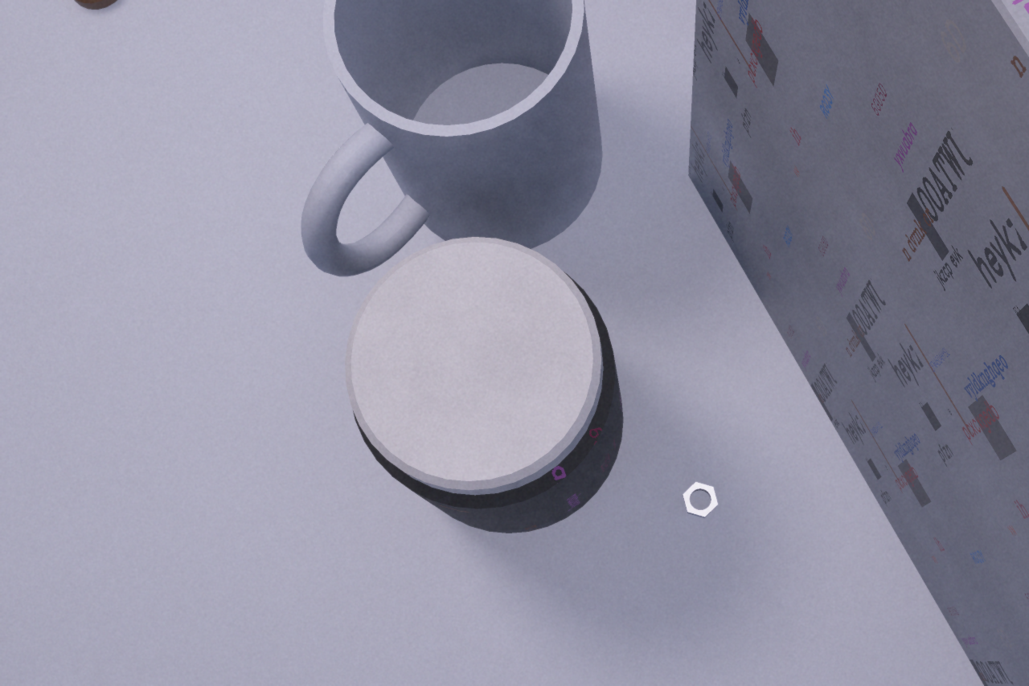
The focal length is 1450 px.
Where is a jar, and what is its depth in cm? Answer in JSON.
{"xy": [486, 384], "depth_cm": 36.5}
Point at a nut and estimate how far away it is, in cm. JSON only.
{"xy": [706, 489], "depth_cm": 45.0}
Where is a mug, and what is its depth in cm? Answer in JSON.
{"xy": [459, 81], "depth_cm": 48.8}
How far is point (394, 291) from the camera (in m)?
0.373
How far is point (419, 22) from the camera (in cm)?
44.2
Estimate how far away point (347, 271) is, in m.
0.432
